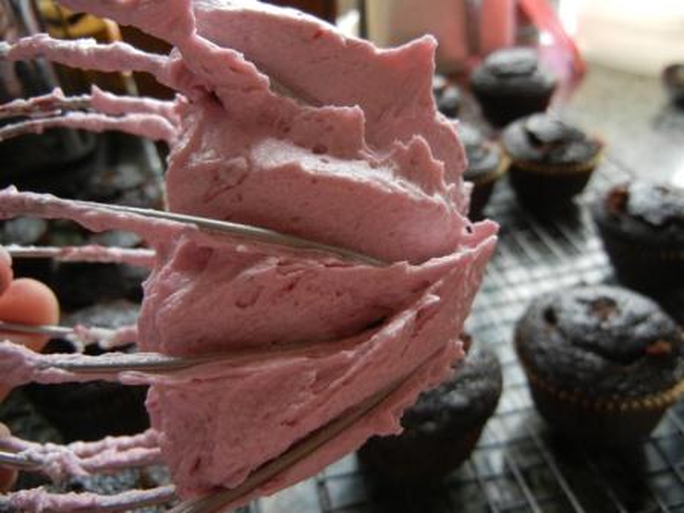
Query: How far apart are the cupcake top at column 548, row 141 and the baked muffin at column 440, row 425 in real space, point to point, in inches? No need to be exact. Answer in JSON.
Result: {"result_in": 10}
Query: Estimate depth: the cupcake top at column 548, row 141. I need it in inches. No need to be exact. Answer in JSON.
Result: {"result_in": 28}
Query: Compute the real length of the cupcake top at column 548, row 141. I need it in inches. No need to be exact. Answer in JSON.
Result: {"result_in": 3}
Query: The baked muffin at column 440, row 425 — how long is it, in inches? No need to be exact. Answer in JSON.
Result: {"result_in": 3}
